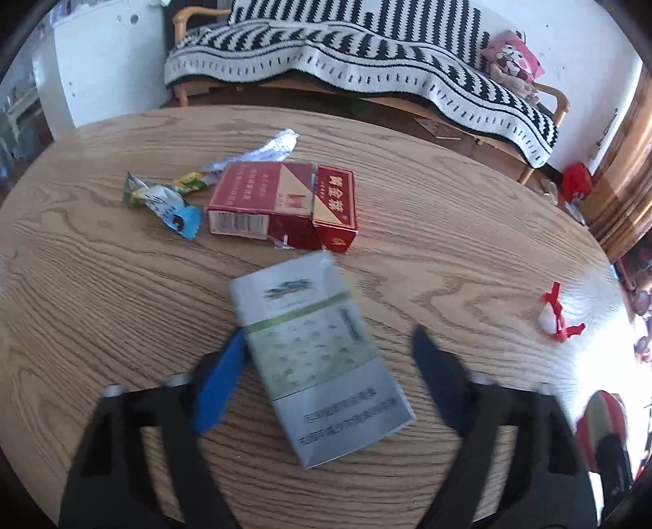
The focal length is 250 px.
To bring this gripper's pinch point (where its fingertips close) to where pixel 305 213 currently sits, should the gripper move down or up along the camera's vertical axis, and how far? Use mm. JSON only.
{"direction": "up", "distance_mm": 63}

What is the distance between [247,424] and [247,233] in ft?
0.354

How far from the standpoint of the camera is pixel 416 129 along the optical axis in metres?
1.202

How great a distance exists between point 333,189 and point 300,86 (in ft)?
2.623

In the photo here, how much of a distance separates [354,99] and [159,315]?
133.9cm

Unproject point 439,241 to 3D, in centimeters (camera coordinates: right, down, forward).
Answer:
(8.5, -1.7, 17.6)

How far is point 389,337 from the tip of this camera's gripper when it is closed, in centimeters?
3.6

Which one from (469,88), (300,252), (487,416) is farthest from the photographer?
(469,88)

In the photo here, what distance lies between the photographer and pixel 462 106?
2.092ft

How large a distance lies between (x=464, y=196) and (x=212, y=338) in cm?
24.0

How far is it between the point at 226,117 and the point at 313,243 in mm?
214

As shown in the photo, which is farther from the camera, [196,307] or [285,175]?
[285,175]

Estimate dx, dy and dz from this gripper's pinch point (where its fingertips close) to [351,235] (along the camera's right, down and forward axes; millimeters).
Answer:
(14, -51, 12)

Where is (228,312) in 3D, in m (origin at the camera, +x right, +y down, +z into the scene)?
(-0.054, 0.027, 0.130)

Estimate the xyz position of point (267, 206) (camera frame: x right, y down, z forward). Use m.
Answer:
(-0.034, -0.033, 0.139)

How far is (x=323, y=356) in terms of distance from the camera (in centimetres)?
10.9

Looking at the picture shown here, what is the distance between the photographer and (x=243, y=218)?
0.450 feet

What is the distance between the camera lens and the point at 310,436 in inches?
3.56

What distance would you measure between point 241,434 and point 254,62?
0.968 metres

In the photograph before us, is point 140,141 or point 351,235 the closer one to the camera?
point 351,235

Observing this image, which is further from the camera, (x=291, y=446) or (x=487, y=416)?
(x=291, y=446)

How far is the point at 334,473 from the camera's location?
9.1 centimetres

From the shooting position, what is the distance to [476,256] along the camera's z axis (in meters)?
0.174

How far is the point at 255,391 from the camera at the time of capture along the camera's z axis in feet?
0.361

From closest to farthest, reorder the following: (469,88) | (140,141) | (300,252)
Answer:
(300,252) < (140,141) < (469,88)

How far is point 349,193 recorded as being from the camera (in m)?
0.154

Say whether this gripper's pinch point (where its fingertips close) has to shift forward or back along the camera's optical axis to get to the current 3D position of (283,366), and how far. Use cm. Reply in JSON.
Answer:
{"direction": "back", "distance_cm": 2.6}
